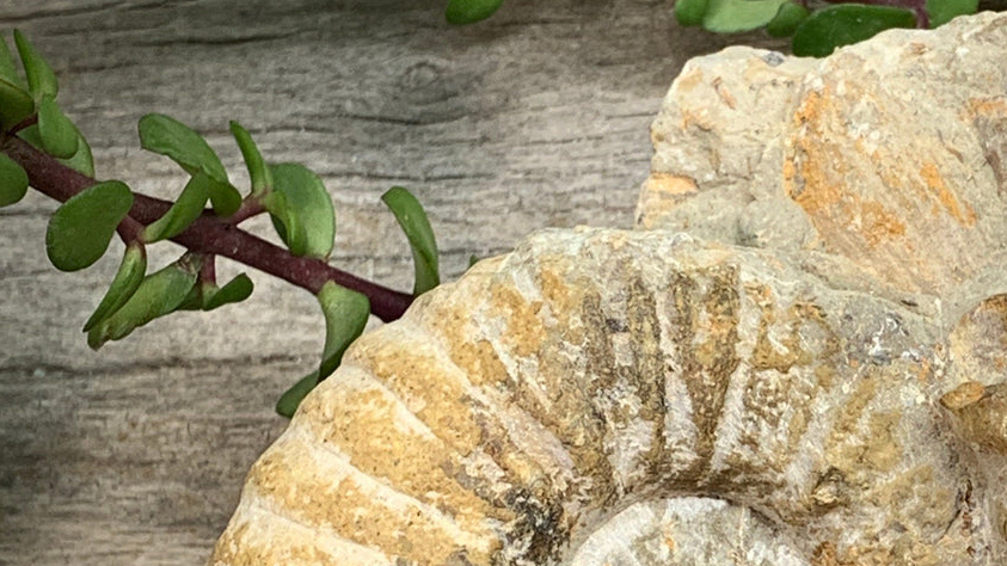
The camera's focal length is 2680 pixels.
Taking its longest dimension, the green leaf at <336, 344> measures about 1.4 cm.
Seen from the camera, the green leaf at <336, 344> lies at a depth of 28.0 cm.
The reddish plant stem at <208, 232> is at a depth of 28.1 cm.
